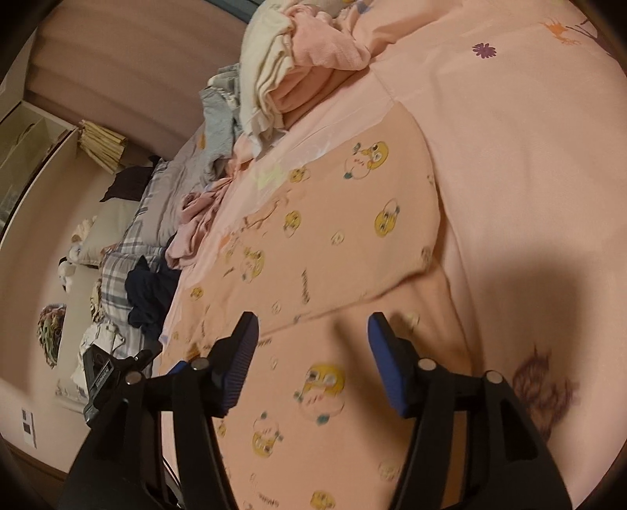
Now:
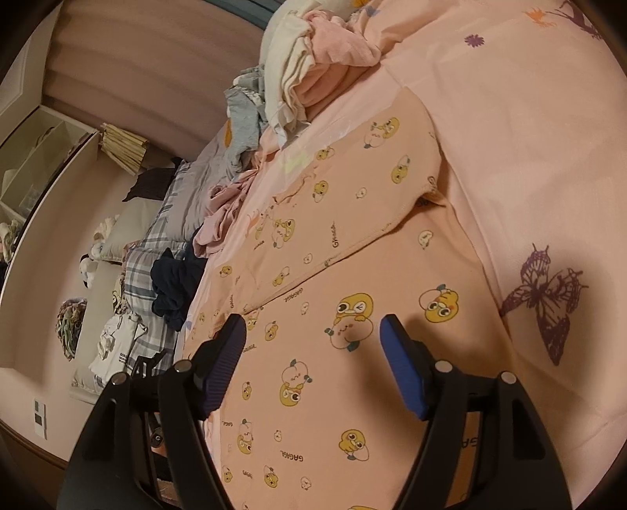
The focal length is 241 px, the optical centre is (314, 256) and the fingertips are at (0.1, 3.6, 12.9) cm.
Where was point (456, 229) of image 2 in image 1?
[448, 310]
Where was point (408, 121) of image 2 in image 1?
[400, 150]
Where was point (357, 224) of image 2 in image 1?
[331, 279]
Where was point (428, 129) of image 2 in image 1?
[426, 171]
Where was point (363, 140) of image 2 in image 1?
[344, 166]
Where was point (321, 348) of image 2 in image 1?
[290, 410]
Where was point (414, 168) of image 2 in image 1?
[404, 223]
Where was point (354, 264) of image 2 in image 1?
[325, 327]
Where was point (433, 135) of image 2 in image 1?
[431, 179]
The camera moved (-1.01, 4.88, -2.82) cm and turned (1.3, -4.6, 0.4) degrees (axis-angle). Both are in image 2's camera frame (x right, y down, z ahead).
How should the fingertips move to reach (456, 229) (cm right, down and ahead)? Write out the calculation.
In image 1: (448, 310)
Lens distortion: too large to triangulate
Depth ≈ 12.8 cm
Right of the camera ≈ 8.7 cm
Down from the camera ≈ -1.6 cm
Offset = (right, down, depth) − fingertips = (8.7, -1.6, 12.8) − (0.1, 3.6, 12.9) = (8.6, -5.2, -0.1) cm
If I closed now, would that point be between the fingertips? no
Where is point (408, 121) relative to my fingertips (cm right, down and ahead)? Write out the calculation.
In image 1: (400, 150)
Lens distortion: too large to triangulate
Depth ≈ 18.9 cm
Right of the camera ≈ 8.8 cm
Down from the camera ≈ -12.7 cm
Offset = (right, down, depth) − fingertips = (8.8, -12.7, 18.9) − (0.1, 3.6, 12.9) = (8.7, -16.3, 6.0) cm
If I closed now, would that point be between the fingertips? no
